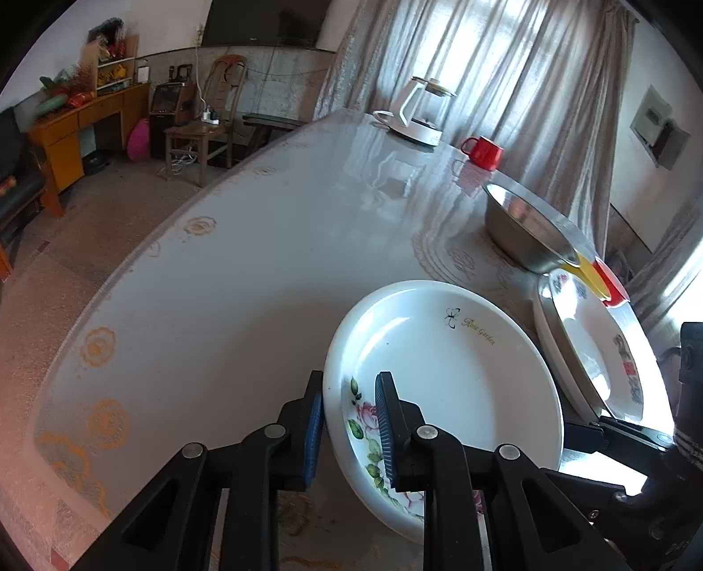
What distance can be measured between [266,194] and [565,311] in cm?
31.3

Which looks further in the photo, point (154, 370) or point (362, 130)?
point (362, 130)

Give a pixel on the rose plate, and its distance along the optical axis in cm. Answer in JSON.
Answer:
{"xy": [446, 375], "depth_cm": 14.5}

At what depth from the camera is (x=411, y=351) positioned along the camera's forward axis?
147 millimetres

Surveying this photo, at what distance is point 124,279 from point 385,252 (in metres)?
0.191

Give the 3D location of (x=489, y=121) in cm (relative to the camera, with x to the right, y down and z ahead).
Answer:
(87.9, -107.5, 136.0)

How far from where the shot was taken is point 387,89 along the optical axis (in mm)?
1405

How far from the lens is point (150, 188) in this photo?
141.9 cm

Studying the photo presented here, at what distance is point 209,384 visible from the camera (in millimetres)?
109

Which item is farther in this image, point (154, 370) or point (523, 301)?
point (523, 301)

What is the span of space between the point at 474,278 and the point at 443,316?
0.309 feet

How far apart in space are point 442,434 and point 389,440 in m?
0.017

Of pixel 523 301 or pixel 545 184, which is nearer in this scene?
pixel 523 301

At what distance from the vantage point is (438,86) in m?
0.470

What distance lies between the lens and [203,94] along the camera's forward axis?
146.6cm

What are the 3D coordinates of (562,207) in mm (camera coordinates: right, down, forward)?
(1372, -546, 1339)

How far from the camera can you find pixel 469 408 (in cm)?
13.4

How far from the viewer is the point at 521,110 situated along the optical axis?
1.221m
